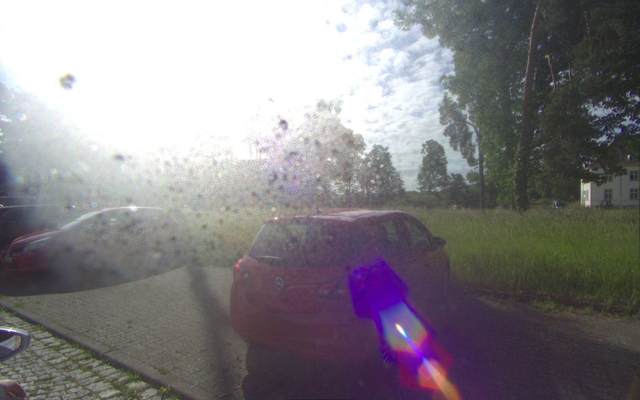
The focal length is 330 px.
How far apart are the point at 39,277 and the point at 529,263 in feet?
32.2

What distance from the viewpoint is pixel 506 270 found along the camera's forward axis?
5639 mm

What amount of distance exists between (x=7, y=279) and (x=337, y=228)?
803 centimetres

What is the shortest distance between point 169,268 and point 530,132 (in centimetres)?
2174

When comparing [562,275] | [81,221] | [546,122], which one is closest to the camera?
[562,275]

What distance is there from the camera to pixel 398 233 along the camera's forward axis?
12.1 feet

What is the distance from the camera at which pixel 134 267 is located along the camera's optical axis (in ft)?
26.6

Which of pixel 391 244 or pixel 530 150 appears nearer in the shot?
pixel 391 244

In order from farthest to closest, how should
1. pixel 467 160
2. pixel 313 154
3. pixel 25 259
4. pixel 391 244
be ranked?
pixel 313 154 → pixel 467 160 → pixel 25 259 → pixel 391 244

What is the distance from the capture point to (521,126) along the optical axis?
22.0m

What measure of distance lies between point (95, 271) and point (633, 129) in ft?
97.8

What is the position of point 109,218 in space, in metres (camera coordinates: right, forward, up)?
(-6.00, 9.30, -0.35)

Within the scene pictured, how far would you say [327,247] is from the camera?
4.12 meters

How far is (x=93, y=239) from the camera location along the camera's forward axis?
771cm

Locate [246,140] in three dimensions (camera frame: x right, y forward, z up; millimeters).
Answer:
(-12218, 54036, 10344)

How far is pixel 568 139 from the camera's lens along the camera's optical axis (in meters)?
16.9

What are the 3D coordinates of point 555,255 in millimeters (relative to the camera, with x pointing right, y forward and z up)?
(4431, 6169, -899)

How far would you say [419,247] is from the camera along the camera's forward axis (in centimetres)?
418

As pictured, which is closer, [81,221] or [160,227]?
[81,221]

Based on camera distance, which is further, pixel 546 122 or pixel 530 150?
pixel 530 150

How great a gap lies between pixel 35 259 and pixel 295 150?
5270 cm

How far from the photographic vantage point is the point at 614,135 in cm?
2223

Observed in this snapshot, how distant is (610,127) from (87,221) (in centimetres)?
2864
